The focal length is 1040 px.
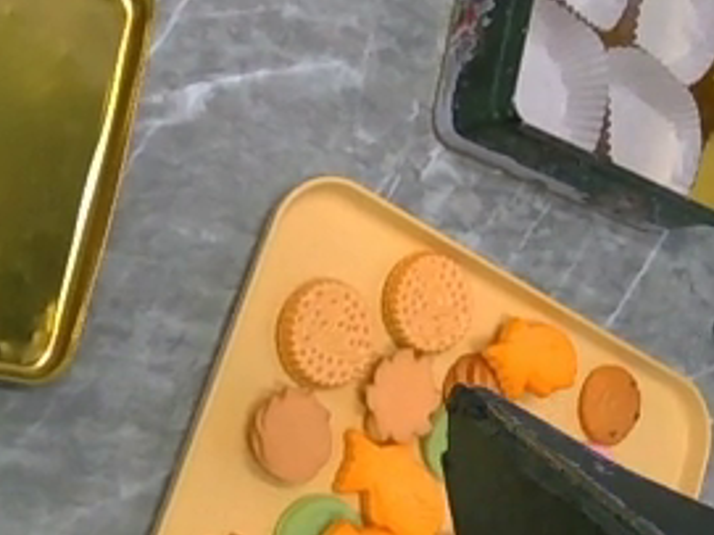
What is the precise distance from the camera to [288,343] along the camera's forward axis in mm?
454

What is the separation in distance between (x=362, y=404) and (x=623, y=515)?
38.5 cm

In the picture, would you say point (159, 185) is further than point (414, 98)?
No

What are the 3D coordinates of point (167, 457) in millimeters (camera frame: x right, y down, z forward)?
(-80, 80, 429)

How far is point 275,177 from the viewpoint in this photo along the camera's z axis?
18.42 inches

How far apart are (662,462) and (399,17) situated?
0.946 feet

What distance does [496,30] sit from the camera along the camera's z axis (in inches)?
19.78

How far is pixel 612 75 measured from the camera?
22.42 inches

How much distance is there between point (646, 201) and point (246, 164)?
0.713 feet

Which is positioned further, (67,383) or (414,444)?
(414,444)

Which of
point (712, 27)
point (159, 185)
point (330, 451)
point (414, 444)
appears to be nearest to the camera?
point (159, 185)

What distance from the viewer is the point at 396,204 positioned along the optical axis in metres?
0.51

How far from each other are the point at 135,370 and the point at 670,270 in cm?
33.6

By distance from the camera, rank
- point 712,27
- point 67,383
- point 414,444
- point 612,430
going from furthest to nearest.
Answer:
point 712,27 → point 612,430 → point 414,444 → point 67,383

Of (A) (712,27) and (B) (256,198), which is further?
(A) (712,27)

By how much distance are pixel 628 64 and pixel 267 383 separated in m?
0.27

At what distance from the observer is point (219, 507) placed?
439 millimetres

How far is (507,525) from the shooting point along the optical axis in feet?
0.41

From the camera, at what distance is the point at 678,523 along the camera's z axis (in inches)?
3.88

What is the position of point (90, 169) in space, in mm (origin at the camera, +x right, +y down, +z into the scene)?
(-109, -40, 412)

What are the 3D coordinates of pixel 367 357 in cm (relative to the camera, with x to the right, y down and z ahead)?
(0.3, 4.1, 47.5)

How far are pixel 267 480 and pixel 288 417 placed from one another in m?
0.03

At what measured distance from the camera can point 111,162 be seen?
0.41 meters
